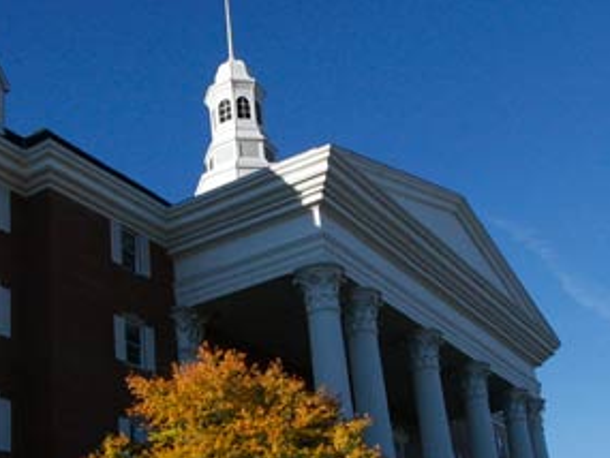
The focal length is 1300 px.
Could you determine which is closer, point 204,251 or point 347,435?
point 347,435

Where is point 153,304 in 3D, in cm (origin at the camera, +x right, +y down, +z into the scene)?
(-438, 219, 3721)

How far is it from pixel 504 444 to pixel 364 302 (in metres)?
26.1

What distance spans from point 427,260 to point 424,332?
2.40 m

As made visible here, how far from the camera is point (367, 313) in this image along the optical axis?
37778 millimetres

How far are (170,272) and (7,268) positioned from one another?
644cm

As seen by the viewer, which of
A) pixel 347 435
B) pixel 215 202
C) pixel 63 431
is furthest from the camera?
pixel 215 202

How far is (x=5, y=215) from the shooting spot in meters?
34.2

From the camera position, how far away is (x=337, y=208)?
122ft

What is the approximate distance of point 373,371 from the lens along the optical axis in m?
36.7

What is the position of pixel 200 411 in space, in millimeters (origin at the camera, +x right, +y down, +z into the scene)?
(-2086, 3640, 25724)

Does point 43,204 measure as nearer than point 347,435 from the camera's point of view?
No

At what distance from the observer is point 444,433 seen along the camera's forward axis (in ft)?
130

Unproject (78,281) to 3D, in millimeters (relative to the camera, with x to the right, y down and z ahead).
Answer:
(-6001, 1388, 34061)

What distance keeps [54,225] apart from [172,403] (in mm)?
9527

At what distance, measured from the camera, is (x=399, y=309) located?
40338mm

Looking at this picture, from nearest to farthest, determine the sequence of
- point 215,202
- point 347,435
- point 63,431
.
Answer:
point 347,435, point 63,431, point 215,202

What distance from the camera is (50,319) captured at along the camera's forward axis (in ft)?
107

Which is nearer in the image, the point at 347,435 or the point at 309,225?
the point at 347,435

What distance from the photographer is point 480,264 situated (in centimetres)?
4989

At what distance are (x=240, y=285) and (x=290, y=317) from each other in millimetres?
4473

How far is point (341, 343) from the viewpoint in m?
35.5

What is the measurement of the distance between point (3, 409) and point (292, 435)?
906 cm
